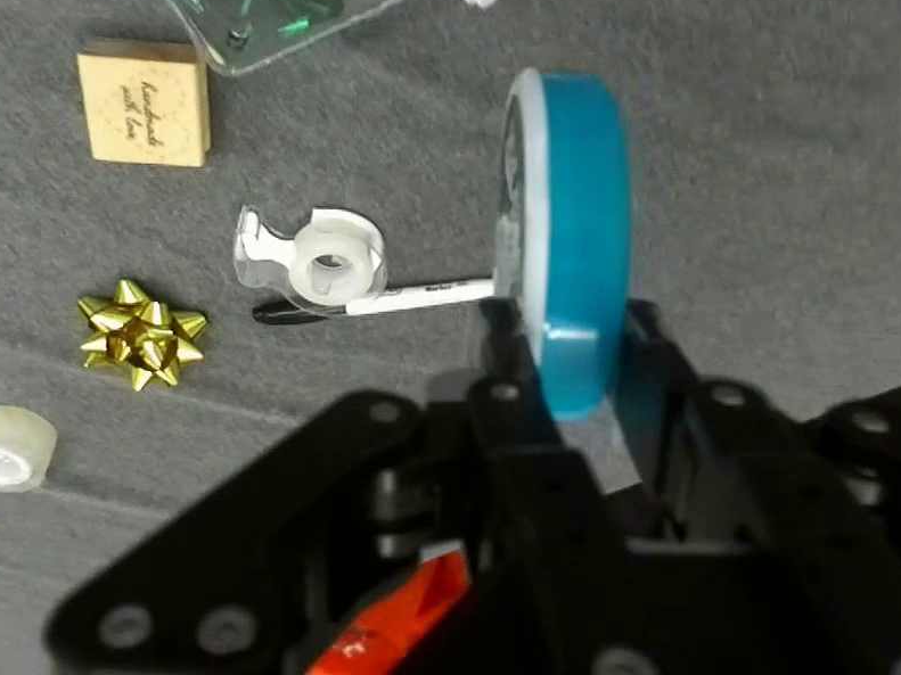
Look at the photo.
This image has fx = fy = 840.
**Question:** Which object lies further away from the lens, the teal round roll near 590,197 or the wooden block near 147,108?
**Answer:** The wooden block is further away.

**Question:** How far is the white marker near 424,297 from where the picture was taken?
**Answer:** Looks like 464 mm.

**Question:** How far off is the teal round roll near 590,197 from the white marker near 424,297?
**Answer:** roughly 310 mm

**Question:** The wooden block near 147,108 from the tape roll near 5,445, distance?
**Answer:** roughly 268 mm

